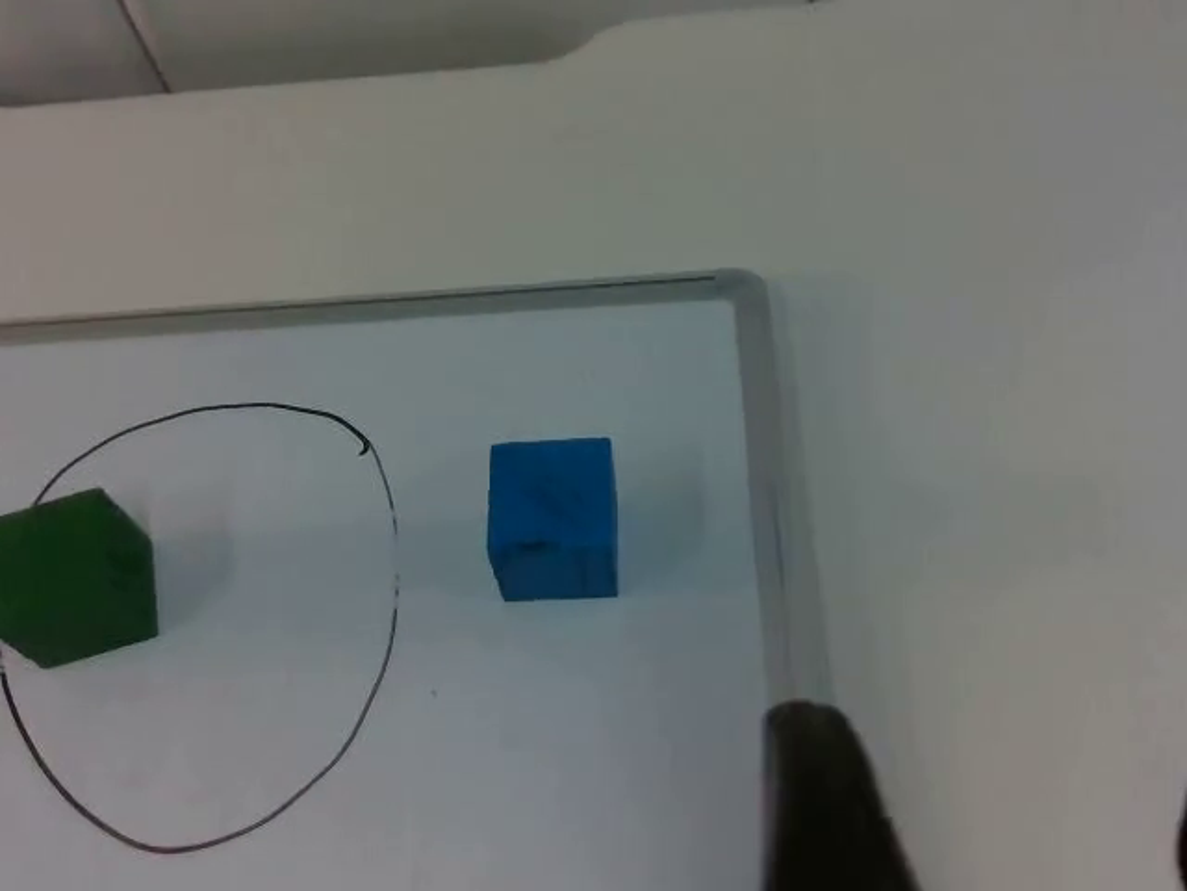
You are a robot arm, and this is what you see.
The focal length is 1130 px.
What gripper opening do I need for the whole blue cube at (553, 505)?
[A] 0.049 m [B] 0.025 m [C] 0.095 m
A
